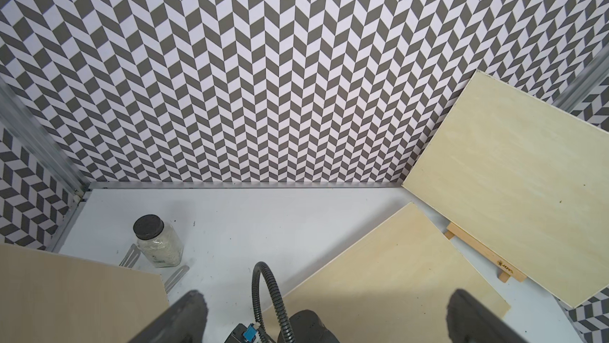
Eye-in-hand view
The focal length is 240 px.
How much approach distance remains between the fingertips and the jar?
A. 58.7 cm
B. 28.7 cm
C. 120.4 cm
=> B.
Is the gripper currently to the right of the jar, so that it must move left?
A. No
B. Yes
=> B.
